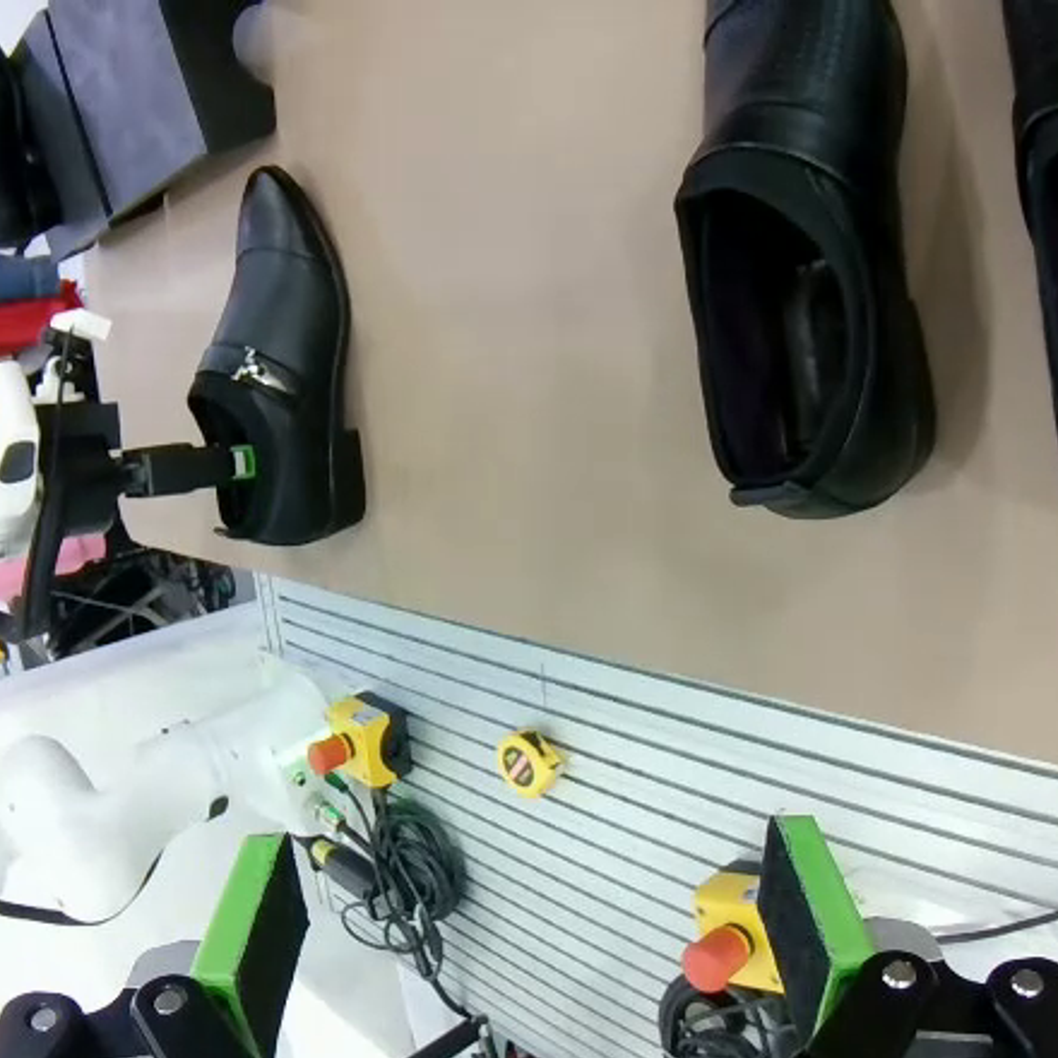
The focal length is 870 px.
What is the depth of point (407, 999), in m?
1.163
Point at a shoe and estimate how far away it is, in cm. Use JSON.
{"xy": [813, 361], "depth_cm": 31.6}
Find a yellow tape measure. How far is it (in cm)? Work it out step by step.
Location: (525, 756)
Edges: (504, 738), (550, 784)
Size in the image = √((550 - 504)² + (784 - 738)²) = 65 px
Physical size ≈ 5.9 cm
Distance = focal length × physical size / size in the image = 870 × 5.9 / 65 = 79.0 cm
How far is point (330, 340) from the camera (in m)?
0.573
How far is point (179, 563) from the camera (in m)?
3.363
